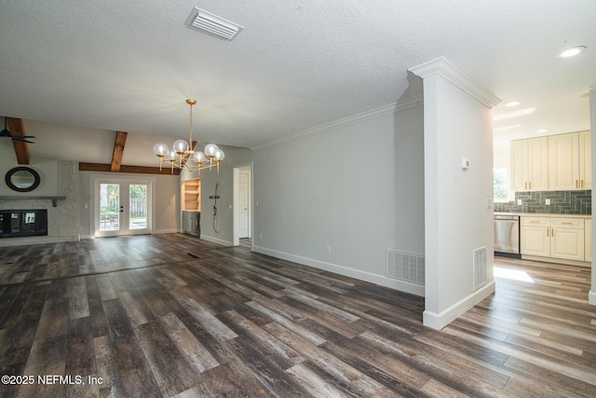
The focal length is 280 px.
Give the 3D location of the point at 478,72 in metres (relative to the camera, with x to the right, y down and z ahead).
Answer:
(1.80, -1.26, 2.77)

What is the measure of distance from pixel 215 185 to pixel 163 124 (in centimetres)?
367

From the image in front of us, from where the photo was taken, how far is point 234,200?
7.30 m

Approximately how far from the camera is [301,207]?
532cm

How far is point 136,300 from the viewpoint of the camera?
3426 millimetres

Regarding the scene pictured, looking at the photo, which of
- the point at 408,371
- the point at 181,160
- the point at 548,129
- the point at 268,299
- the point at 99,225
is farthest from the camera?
the point at 99,225

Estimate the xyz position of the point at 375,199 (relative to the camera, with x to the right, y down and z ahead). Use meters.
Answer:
(1.13, 0.01, 4.02)

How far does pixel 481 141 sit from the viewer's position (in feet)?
10.9

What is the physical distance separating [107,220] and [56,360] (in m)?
8.84

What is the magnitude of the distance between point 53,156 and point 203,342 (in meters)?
9.04

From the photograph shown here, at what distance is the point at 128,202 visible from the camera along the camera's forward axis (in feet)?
32.6

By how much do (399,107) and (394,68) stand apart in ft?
3.53

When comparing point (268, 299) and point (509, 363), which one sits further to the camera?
point (268, 299)

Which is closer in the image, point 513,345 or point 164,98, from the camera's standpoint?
point 513,345

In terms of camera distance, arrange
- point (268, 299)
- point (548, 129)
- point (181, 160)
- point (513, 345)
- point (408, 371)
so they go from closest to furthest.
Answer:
1. point (408, 371)
2. point (513, 345)
3. point (268, 299)
4. point (181, 160)
5. point (548, 129)

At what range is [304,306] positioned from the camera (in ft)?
10.6

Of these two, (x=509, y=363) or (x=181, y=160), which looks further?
(x=181, y=160)

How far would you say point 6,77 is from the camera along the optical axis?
284 cm

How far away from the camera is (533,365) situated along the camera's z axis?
80.9 inches

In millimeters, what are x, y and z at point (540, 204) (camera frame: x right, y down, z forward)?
(5039, 116, 5758)

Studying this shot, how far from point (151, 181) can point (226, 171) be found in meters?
4.38

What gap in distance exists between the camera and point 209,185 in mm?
8516

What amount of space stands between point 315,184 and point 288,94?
6.40ft
